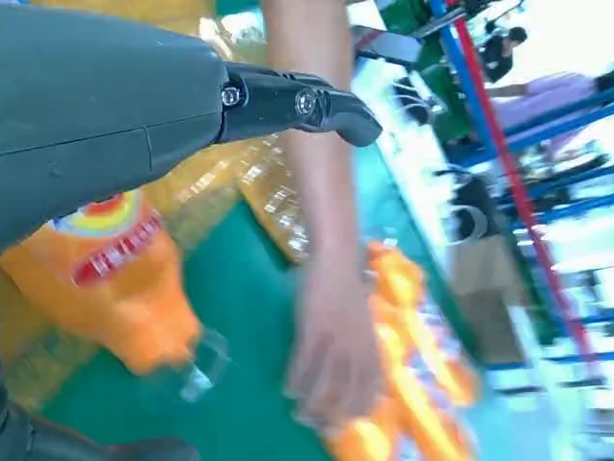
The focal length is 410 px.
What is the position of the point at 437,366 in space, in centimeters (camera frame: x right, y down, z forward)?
(17.2, 17.9, 55.2)

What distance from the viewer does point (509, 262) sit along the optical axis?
910 millimetres

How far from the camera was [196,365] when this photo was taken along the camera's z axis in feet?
1.025

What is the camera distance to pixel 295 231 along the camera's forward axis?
0.457 metres

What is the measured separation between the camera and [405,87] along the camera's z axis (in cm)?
95.1

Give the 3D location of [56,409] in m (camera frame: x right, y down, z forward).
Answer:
(-0.142, 0.102, 0.221)

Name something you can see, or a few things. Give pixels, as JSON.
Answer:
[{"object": "bottle", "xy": [114, 287]}]

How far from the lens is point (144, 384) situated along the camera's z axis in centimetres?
27.2

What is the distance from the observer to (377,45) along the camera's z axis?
2.460 feet

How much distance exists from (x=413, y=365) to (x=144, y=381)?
1.065 ft

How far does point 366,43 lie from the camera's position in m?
0.745

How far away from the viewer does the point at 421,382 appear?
19.47 inches
